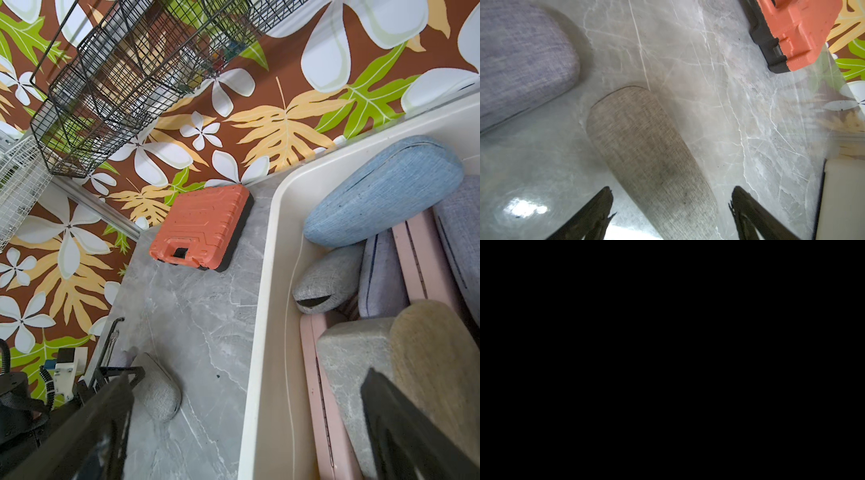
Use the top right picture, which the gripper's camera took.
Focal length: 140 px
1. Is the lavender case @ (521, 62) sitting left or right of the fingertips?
left
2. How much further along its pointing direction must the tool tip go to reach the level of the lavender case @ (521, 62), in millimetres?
around 18 millimetres
